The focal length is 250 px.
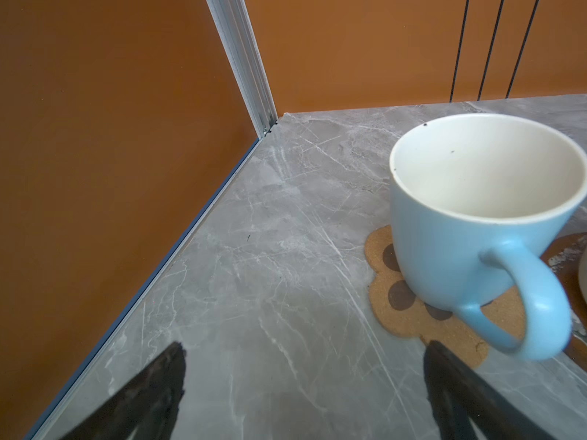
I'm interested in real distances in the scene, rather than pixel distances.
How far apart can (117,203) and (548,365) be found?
410 millimetres

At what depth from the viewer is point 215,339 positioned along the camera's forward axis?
0.712 feet

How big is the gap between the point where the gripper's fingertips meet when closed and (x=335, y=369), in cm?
10.0

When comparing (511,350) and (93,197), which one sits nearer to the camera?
(511,350)

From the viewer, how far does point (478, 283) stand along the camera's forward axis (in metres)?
0.125

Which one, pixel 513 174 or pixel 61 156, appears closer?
pixel 513 174

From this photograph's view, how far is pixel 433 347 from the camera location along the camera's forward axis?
87 mm

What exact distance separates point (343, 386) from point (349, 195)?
181 millimetres

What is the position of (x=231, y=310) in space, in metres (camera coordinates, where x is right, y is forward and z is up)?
(-0.057, 0.231, -0.077)

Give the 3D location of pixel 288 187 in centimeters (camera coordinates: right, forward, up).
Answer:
(-0.6, 32.6, 4.0)

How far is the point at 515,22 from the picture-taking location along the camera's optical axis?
0.296 metres

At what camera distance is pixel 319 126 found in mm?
413

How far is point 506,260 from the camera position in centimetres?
9.4

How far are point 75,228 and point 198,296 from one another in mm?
150

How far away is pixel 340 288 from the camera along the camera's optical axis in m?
0.215

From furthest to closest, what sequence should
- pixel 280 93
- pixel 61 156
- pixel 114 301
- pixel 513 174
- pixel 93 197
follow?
1. pixel 280 93
2. pixel 114 301
3. pixel 93 197
4. pixel 61 156
5. pixel 513 174

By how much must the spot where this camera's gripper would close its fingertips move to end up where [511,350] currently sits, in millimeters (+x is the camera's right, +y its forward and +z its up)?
(85, 2, 0)

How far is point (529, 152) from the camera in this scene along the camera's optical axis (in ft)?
0.411

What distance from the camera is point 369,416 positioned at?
0.507 feet

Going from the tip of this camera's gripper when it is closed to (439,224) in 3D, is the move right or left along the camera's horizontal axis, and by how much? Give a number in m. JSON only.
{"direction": "right", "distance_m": 0.061}

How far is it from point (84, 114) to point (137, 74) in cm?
8.0

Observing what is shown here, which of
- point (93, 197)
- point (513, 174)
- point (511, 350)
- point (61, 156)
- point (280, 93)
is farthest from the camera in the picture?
point (280, 93)

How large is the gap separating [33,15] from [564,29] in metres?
0.566

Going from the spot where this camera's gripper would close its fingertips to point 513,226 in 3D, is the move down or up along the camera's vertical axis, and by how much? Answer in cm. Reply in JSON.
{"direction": "up", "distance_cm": 4.7}

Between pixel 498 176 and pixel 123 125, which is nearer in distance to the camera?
pixel 498 176

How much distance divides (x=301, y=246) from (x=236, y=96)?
0.337m

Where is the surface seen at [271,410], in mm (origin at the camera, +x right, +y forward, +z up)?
(-14, 172, -121)
